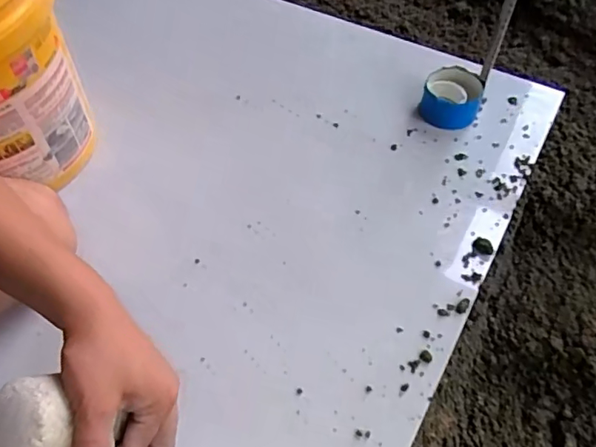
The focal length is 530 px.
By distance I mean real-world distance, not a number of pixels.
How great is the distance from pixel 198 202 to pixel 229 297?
0.145 metres

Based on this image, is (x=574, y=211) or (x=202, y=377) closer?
(x=202, y=377)

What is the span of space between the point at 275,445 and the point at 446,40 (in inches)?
25.07

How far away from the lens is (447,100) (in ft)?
2.278

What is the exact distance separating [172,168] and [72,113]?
138mm

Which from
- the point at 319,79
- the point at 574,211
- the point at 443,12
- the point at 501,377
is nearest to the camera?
the point at 501,377

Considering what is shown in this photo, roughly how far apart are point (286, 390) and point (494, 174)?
1.212 ft

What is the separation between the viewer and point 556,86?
0.753m

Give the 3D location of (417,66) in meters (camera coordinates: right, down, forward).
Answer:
(0.168, -0.221, 0.742)

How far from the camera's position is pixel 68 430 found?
350 millimetres

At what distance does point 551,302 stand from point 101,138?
0.594 m

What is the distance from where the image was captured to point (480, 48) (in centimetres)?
82.4

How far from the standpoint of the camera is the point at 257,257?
0.597 m

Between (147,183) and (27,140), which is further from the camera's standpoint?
(147,183)

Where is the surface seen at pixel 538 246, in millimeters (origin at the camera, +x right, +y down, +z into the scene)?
(294, 28, 646)

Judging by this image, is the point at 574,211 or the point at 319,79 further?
the point at 319,79

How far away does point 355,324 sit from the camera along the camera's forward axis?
1.804ft

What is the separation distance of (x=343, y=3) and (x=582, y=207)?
1.605ft

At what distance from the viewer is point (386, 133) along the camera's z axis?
27.35 inches

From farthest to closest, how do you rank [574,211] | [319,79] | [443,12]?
[443,12] > [319,79] > [574,211]

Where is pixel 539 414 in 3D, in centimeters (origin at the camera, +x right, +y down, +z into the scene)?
(25.0, 19.8, 55.0)

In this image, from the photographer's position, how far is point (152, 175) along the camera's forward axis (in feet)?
2.214

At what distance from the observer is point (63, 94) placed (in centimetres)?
57.9
